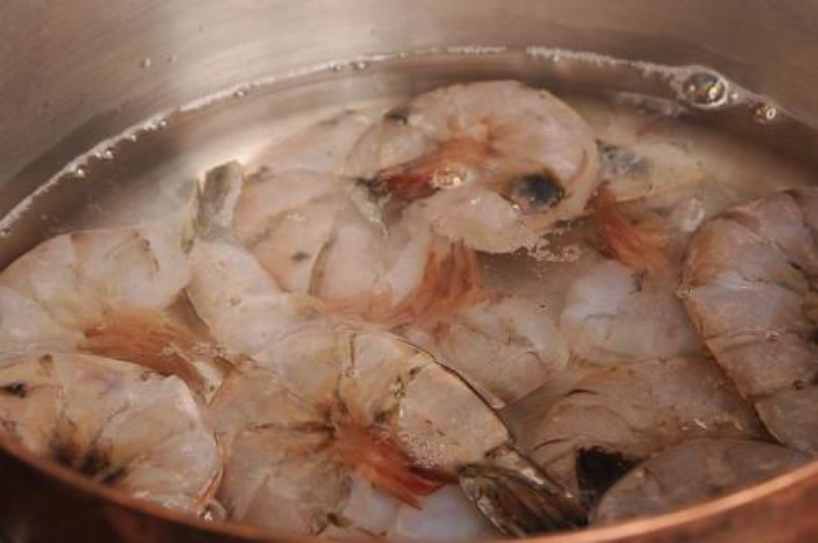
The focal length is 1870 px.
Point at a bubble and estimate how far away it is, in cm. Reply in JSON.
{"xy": [705, 90], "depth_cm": 48.6}
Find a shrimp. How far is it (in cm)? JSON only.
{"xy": [341, 403], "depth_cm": 38.0}
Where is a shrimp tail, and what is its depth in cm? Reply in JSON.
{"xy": [146, 345], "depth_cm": 41.8}
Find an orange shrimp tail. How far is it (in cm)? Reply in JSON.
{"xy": [429, 295], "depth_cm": 42.2}
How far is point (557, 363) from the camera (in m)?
0.405
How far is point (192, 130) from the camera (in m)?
0.489
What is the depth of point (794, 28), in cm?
47.8
